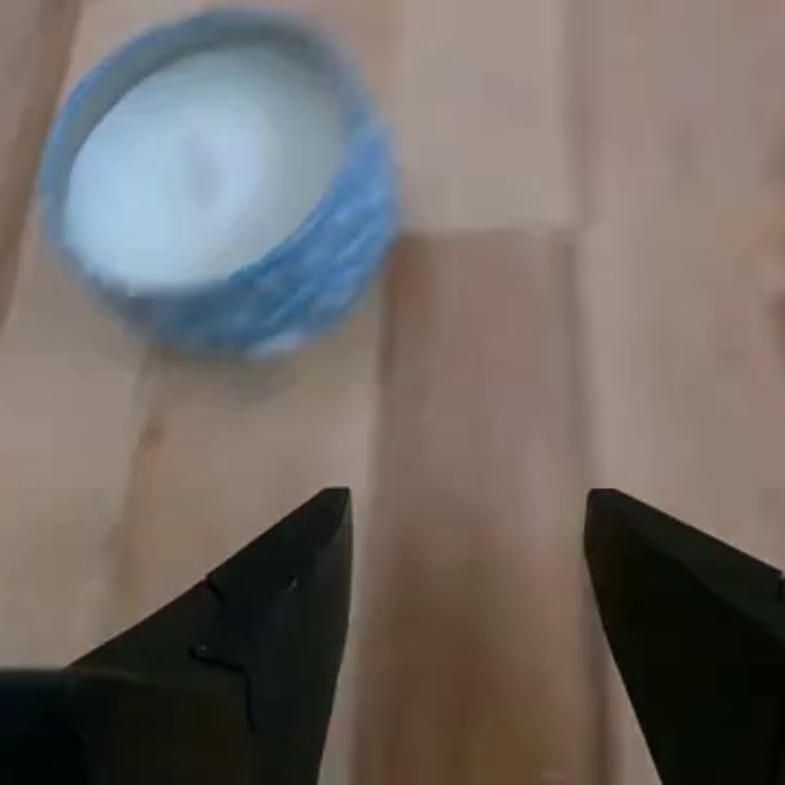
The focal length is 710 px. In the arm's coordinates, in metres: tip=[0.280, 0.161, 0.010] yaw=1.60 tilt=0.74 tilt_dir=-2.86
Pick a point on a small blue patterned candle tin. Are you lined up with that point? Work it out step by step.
Small blue patterned candle tin: at (223, 184)
Spot straight below the gripper: (501, 537)
Offset right in the image ≈ -0.042 m
Offset up in the image ≈ 0.057 m
Image right, in the arm's axes = (cos(yaw), sin(yaw)) = (cos(1.60), sin(1.60)) = (-0.029, 1.000)
Image up, in the arm's axes = (-sin(yaw), cos(yaw)) = (-1.000, -0.029)
Move = offset right · image right + offset up · image up = -0.042 · (-0.029, 1.000) + 0.057 · (-1.000, -0.029) = (-0.056, -0.044) m
New position = tip + move = (0.280, 0.161) + (-0.056, -0.044) = (0.224, 0.117) m
Distance to move = √((-0.056)² + (-0.044)²) = 0.071 m
Lined up (within 0.02 m)? 0.071 ≥ 0.02, so no
